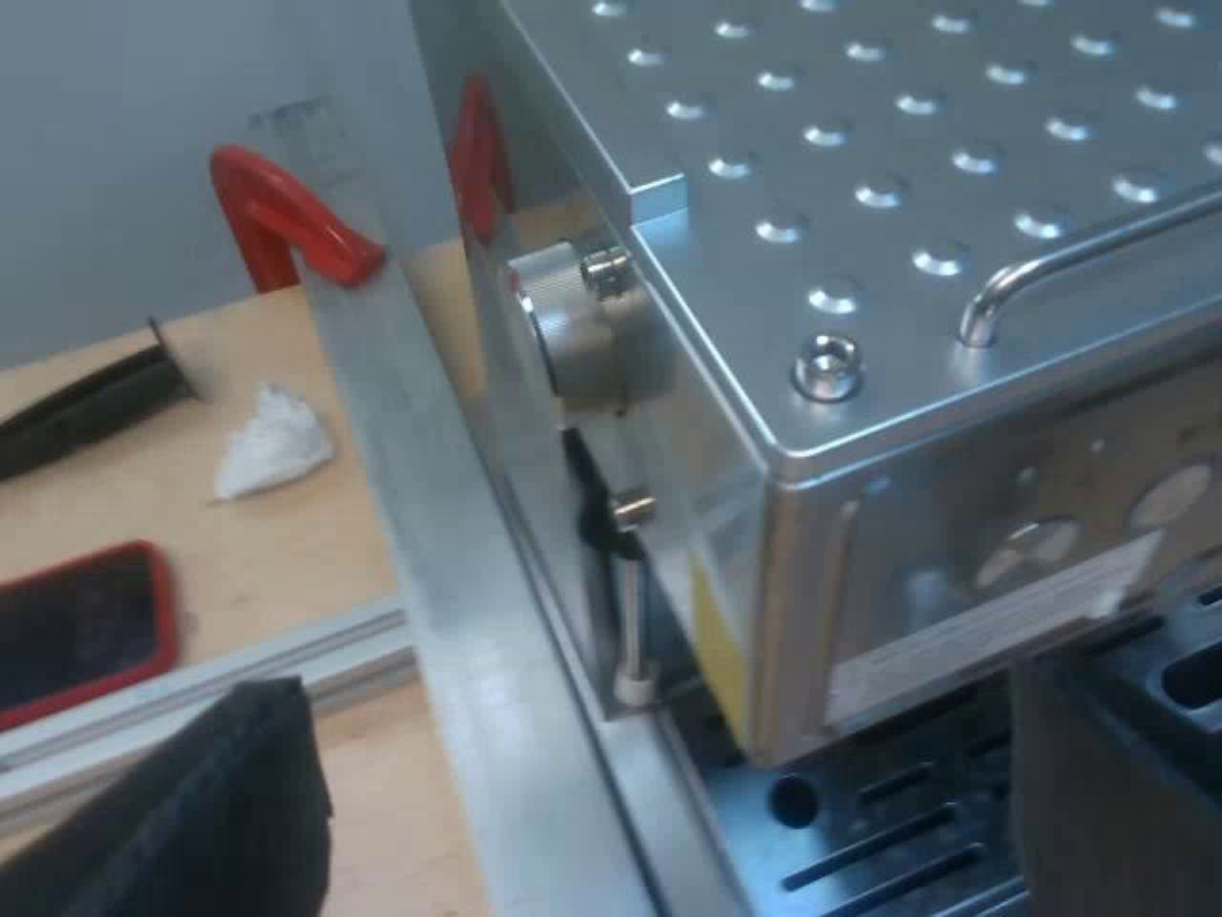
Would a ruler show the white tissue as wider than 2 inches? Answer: nope
